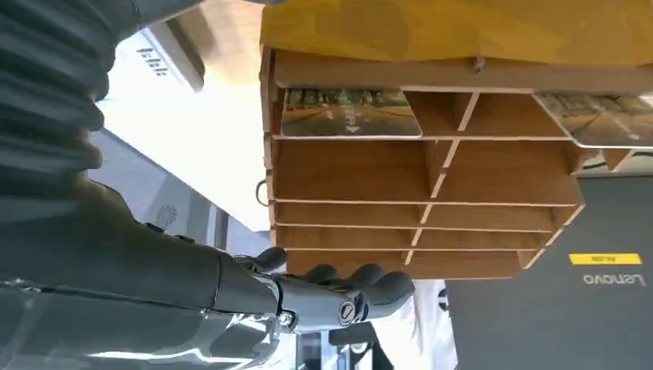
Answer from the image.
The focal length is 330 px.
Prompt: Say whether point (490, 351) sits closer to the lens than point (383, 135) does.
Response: No

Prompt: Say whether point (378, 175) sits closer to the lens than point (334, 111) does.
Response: No

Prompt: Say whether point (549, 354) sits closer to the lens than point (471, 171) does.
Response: No

